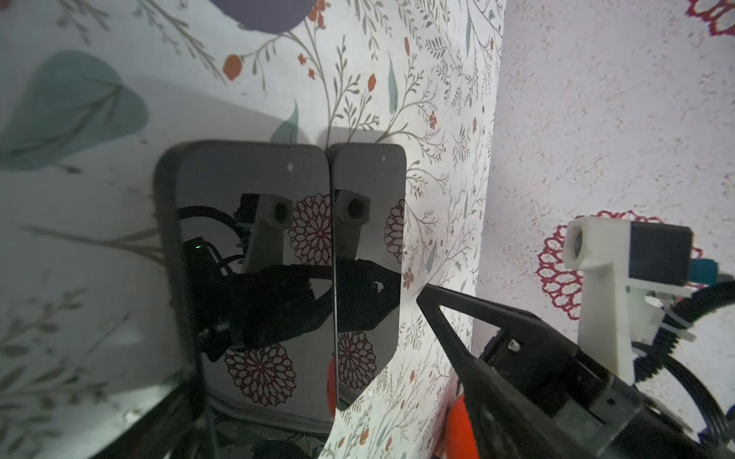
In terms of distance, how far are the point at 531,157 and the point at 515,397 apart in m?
0.443

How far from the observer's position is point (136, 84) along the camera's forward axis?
2.54 inches

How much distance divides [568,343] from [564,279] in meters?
0.344

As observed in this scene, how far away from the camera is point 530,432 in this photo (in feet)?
0.238

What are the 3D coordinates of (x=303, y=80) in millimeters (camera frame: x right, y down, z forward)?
(-28, -61, 110)

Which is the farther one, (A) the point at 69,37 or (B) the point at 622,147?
(B) the point at 622,147

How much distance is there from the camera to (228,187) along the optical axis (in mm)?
79

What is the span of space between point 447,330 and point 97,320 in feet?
0.607

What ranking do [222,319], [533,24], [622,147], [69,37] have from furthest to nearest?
1. [533,24]
2. [622,147]
3. [222,319]
4. [69,37]

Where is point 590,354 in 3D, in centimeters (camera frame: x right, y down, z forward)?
(13.3, 7.0, 16.8)

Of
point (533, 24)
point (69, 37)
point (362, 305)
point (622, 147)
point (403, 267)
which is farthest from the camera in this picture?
point (533, 24)

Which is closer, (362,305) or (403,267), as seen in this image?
(362,305)

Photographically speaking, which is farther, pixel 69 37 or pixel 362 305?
pixel 362 305

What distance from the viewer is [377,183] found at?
0.486ft

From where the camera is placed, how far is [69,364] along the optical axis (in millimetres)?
59

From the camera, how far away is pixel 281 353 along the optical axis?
0.105m

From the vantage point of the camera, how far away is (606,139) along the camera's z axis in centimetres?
38.8

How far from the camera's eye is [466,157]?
31.2cm

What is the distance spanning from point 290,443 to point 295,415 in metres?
0.013

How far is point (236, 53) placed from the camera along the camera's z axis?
3.35 inches

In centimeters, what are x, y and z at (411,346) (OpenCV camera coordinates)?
(3.9, 10.4, 24.9)

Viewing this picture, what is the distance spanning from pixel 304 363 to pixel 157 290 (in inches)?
2.69

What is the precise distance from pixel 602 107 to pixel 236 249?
0.501 metres
